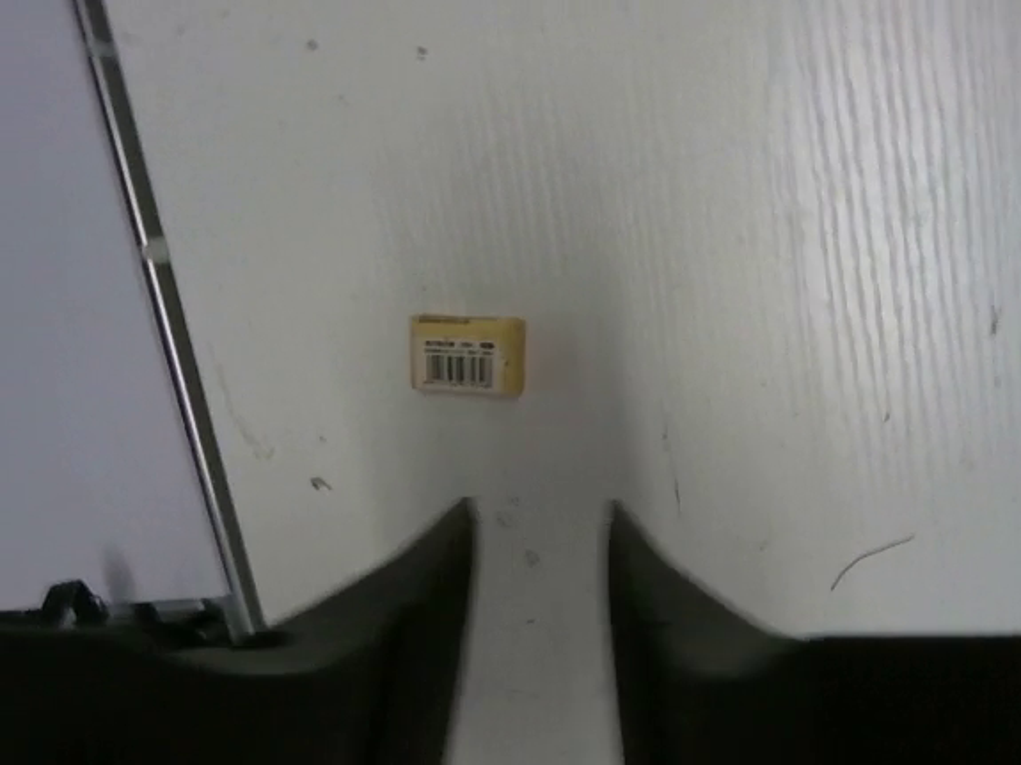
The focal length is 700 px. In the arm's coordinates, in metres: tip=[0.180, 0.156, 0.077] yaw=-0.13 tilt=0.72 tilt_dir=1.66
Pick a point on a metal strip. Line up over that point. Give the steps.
Metal strip: at (242, 607)
Spot straight below the gripper: (589, 449)
Gap right in the picture: about -0.129 m
Gap up in the picture: about -0.067 m
Picture right, in the arm's axes = (cos(yaw), sin(yaw)) = (cos(-0.13), sin(-0.13)) = (0.992, -0.130)
Picture up, in the arm's axes = (-sin(yaw), cos(yaw)) = (0.130, 0.992)
Move = gap right * picture right + gap up * picture up = -0.129 * (0.992, -0.130) + (-0.067) * (0.130, 0.992) = (-0.137, -0.050) m
Goal = tip + move = (0.180, 0.156) + (-0.137, -0.050) = (0.043, 0.106) m
Length of the move = sqrt((-0.137)^2 + (-0.050)^2) = 0.146 m
Lined up already (within 0.02 m)? 0.146 >= 0.02, so no
